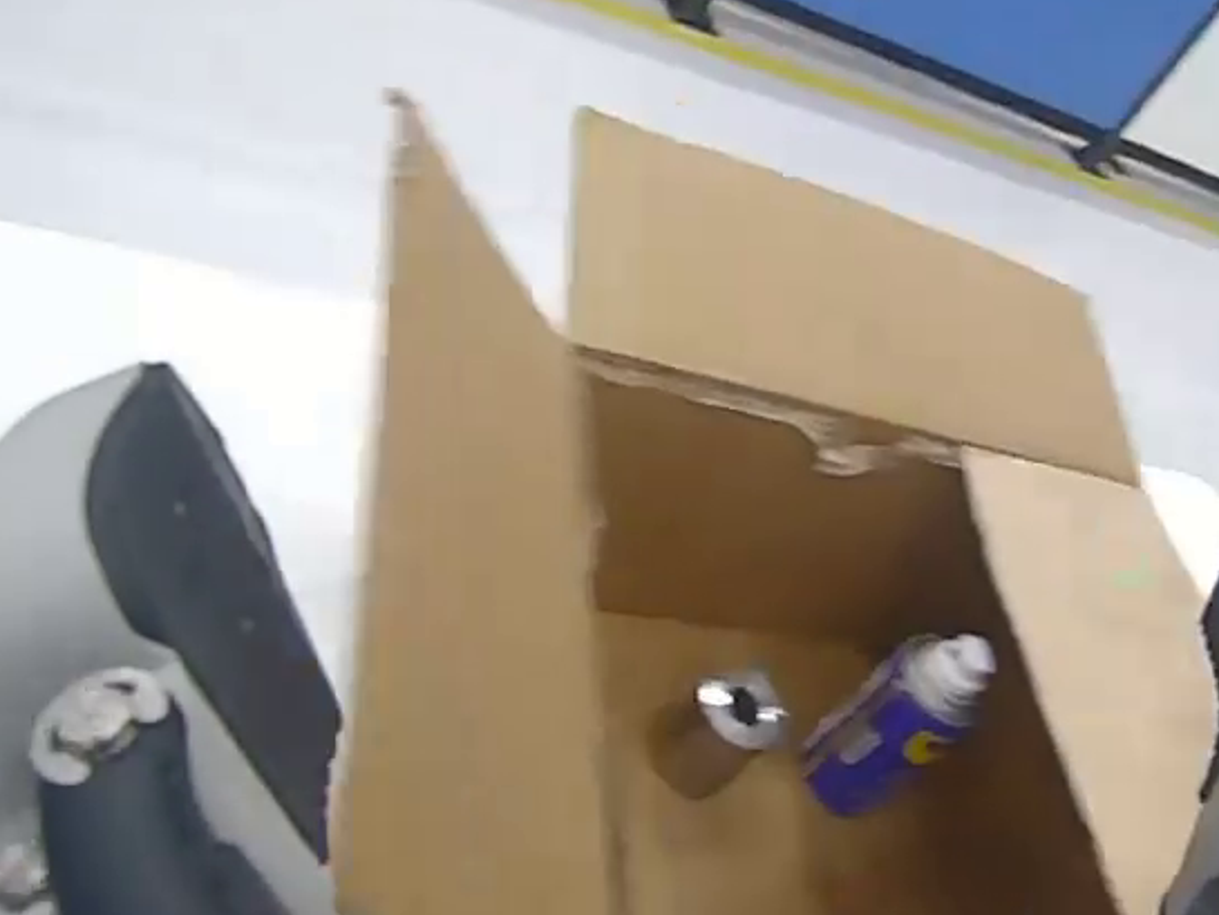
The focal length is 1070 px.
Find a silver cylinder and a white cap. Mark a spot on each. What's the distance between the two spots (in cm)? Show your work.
Silver cylinder: at (723, 732), depth ≈ 44.5 cm
White cap: at (958, 667), depth ≈ 44.8 cm
Gap in the image plane ≈ 10.2 cm
Depth gap = 44.8 - 44.5 = 0.3 cm
Distance = sqrt(gap in the image plane^2 + depth gap^2) = sqrt(10.2^2 + 0.3^2) = 10.2 cm
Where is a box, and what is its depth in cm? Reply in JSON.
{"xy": [828, 466], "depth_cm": 45.0}
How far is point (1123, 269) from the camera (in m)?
3.023
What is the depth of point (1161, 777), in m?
0.397
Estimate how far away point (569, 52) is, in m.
2.266
